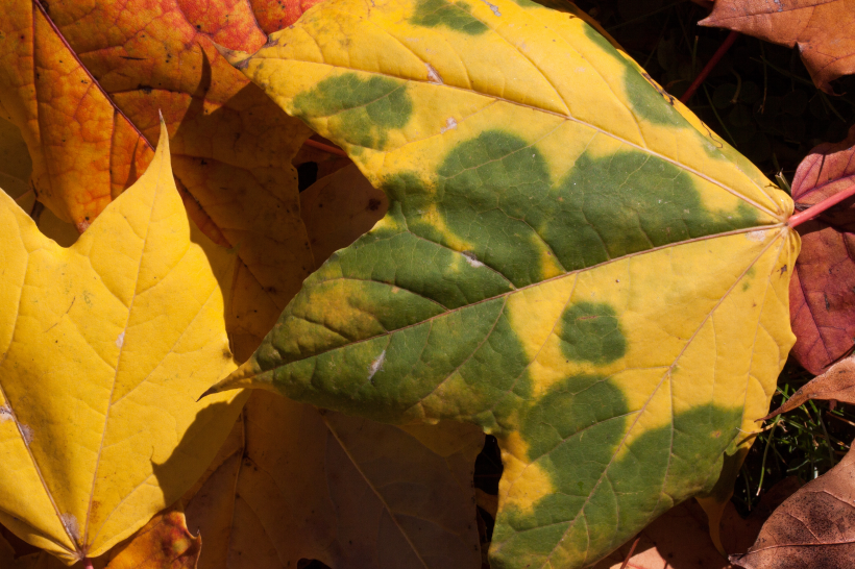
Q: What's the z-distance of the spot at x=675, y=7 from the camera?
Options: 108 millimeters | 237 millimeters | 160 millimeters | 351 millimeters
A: 160 millimeters
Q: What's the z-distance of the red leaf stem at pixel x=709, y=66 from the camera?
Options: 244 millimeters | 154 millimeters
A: 154 millimeters
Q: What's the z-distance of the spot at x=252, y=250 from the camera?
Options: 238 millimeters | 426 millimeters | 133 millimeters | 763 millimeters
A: 133 millimeters
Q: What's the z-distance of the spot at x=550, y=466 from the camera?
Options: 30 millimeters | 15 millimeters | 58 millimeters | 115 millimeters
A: 115 millimeters
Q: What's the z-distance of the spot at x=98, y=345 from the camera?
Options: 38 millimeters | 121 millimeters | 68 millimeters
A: 121 millimeters
